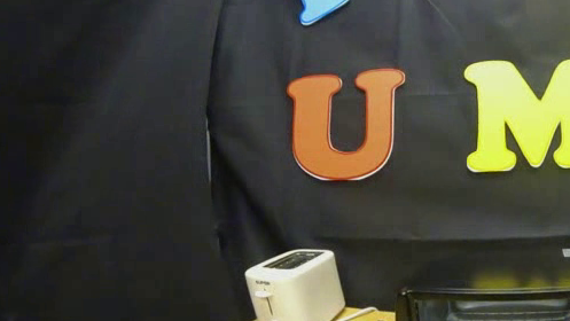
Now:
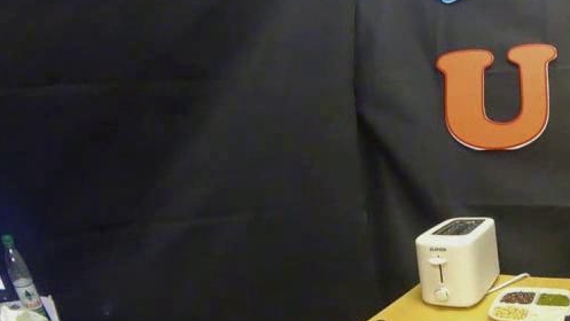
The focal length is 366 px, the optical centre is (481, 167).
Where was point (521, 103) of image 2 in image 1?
[365, 132]
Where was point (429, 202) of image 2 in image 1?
[279, 232]
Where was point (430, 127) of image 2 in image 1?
[278, 156]
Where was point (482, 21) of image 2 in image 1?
[337, 44]
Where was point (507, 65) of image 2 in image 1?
[355, 92]
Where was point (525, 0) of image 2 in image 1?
[382, 22]
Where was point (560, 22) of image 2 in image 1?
[413, 45]
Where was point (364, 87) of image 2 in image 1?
[219, 112]
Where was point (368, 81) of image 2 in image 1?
[224, 107]
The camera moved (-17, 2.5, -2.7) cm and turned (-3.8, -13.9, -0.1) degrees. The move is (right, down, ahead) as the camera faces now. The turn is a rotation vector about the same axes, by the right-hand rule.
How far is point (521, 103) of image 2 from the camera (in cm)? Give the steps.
Match in image 1: (365, 132)
Lens distortion: too large to triangulate
Depth by eye ~ 89.9 cm
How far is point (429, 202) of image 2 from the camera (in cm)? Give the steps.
Match in image 1: (279, 232)
Lens distortion: too large to triangulate
Depth by eye ~ 95.4 cm
